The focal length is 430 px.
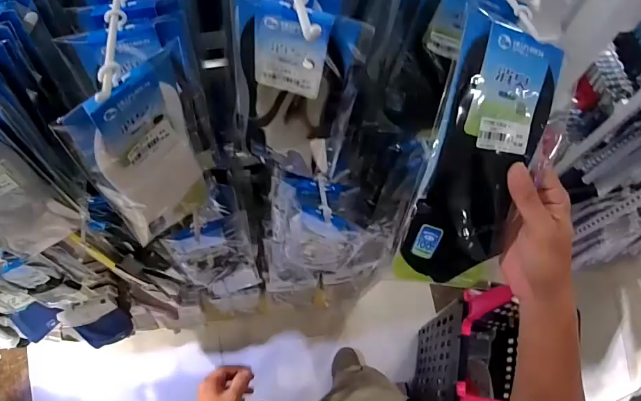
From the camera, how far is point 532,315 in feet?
1.115

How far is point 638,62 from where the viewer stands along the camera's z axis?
39.85 inches

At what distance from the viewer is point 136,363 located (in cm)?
145.9

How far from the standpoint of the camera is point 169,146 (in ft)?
1.142

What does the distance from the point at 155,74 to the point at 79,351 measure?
5.246ft

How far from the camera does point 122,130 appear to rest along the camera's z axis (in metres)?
0.287

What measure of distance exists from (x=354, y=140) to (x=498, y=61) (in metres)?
0.299

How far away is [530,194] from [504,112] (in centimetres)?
6.9

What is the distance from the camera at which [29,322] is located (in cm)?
76.6

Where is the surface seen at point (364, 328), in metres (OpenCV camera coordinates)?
(0.178, 0.509, 1.641)

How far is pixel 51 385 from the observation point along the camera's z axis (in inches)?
55.77

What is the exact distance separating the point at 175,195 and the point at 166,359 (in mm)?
1269

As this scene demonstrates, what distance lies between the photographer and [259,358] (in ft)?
5.029

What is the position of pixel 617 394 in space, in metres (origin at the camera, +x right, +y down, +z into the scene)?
(1.605, 0.989, 1.695)

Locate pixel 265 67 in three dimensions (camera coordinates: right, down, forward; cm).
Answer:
(-4.3, -10.7, 32.7)

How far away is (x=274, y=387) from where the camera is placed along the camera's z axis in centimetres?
145.8
